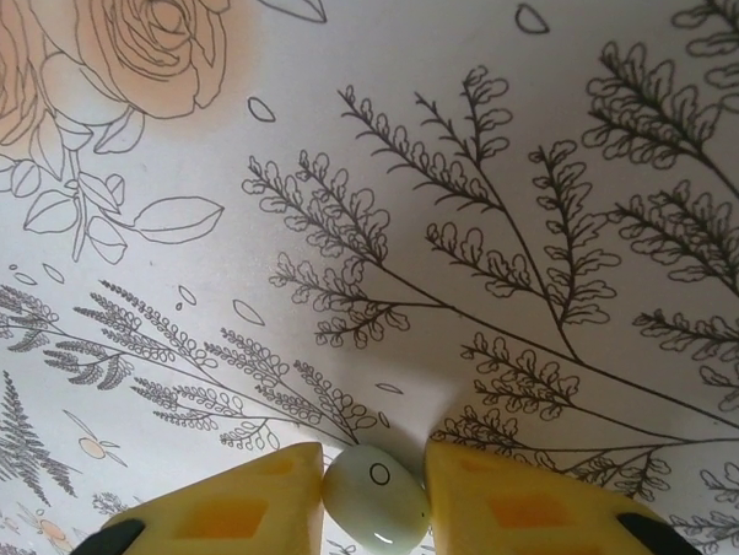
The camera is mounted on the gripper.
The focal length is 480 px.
The z-distance from the camera to pixel <305, 220> is 8 centimeters.
The segment joining pixel <689, 524> and pixel <91, 511> has a length of 16 centimeters.
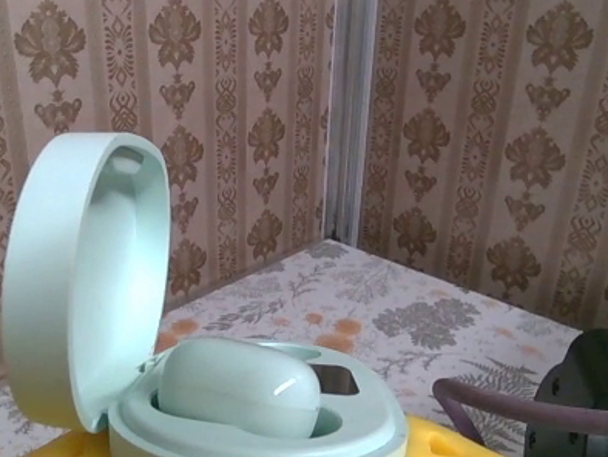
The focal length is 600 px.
The z-distance from the camera to pixel <258, 111> is 75 centimeters.
The segment joining pixel <258, 111> and pixel <386, 20> has a length of 21 centimeters.
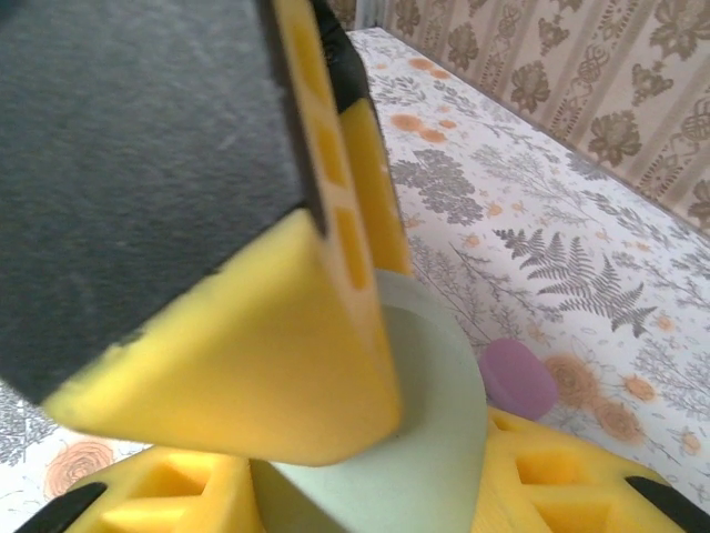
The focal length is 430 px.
The z-distance from the camera to pixel <616, 54> is 50 centimeters.
The segment joining pixel <577, 341> and pixel <79, 87> has a length of 39 centimeters.
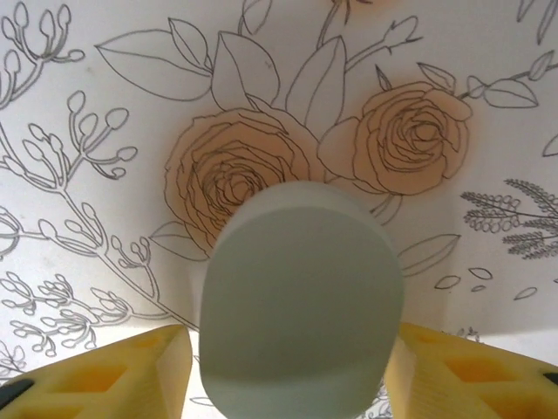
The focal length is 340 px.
The z-distance from the camera to pixel <223, 384> is 7 centimeters.
The segment joining pixel <323, 23> and pixel <30, 285> has a length of 10 centimeters.
